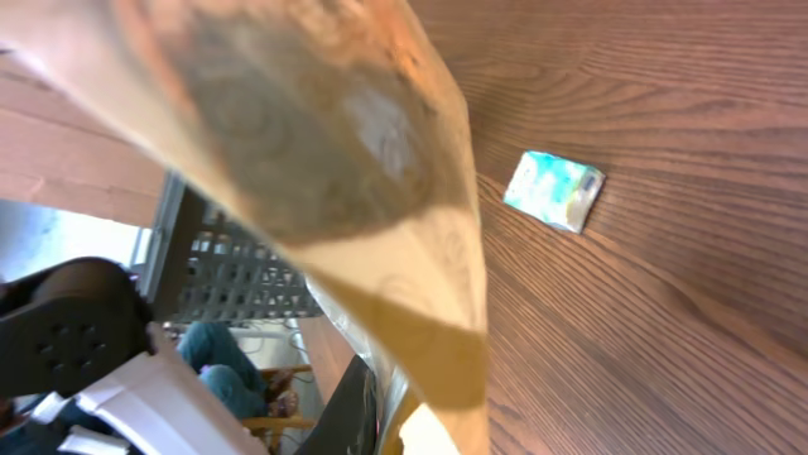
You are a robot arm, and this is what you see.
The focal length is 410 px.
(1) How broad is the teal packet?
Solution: I'd say 5.2 centimeters.
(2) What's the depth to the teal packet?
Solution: Approximately 33.7 centimeters.
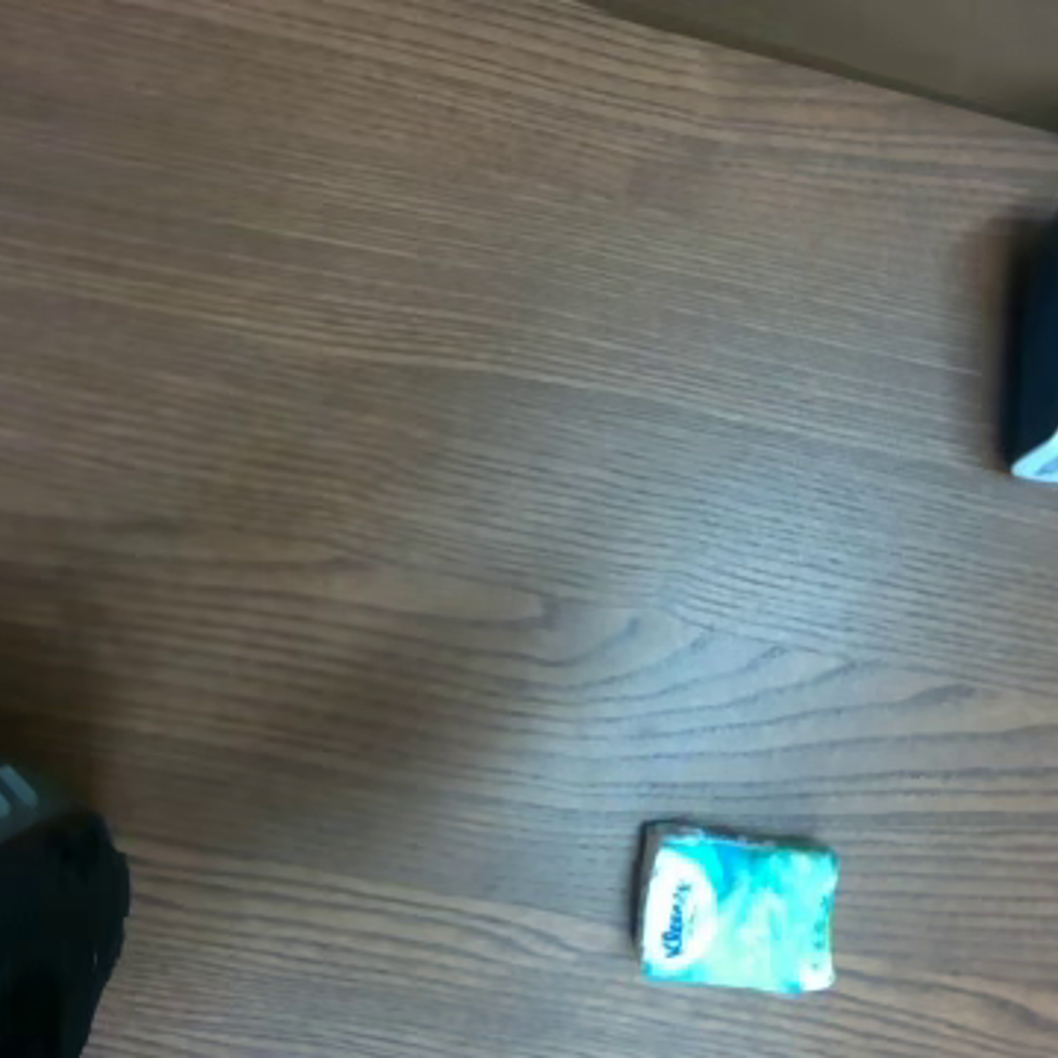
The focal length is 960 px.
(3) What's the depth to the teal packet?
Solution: Approximately 36.3 centimeters.
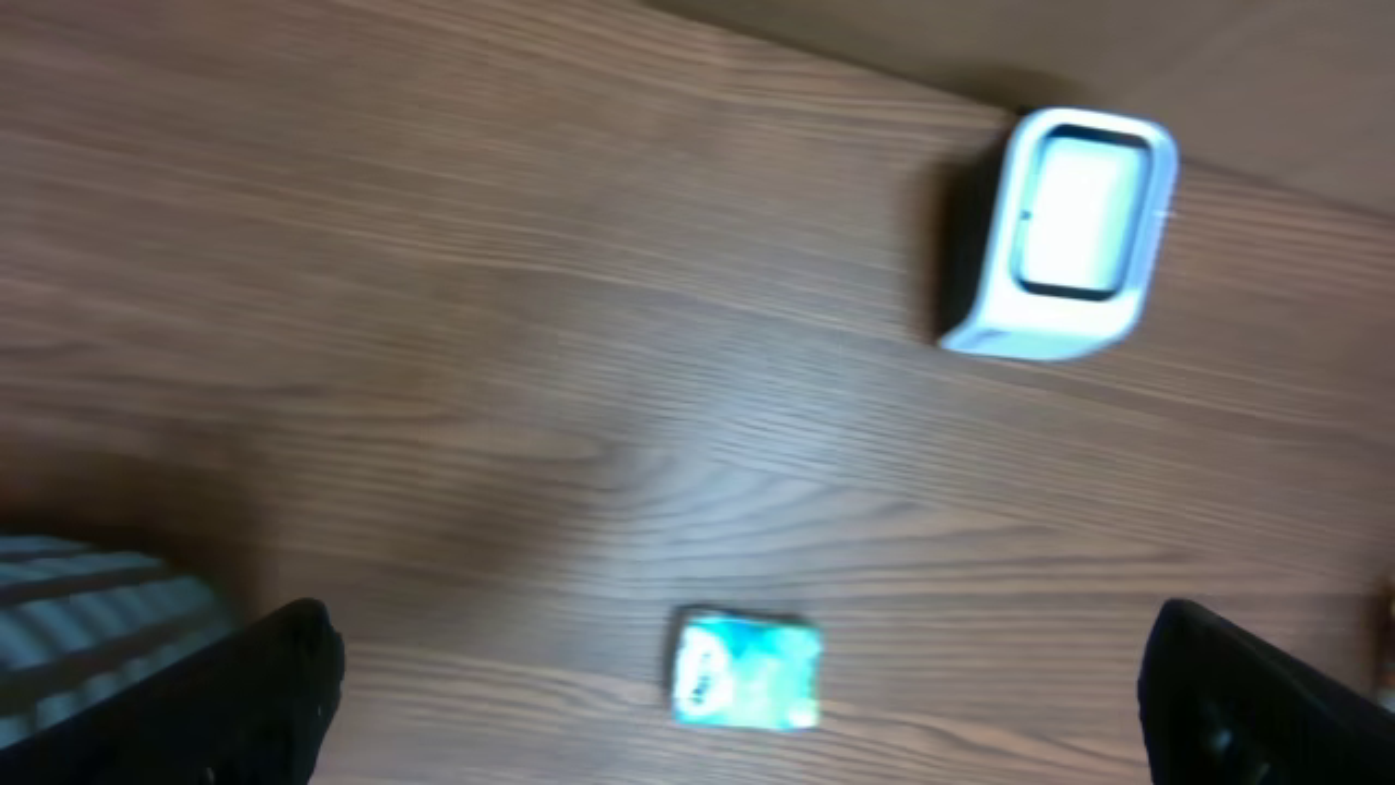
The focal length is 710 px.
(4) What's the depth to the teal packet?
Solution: Approximately 36.6 centimeters.
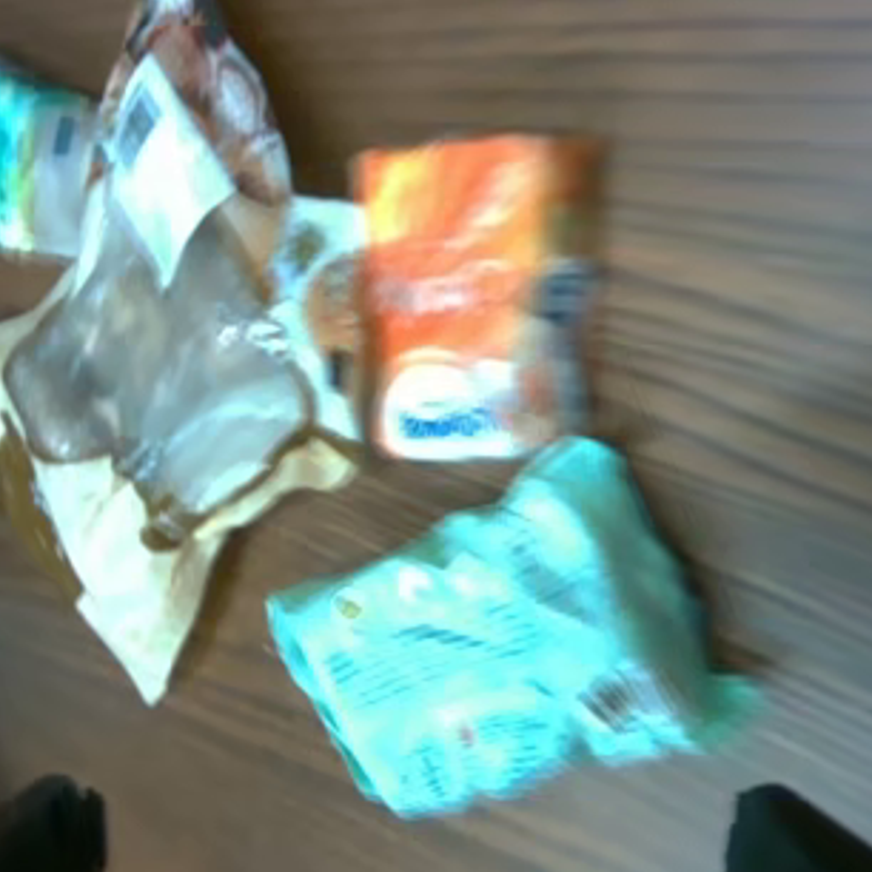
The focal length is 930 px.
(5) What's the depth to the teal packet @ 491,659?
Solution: Approximately 23.6 centimeters.
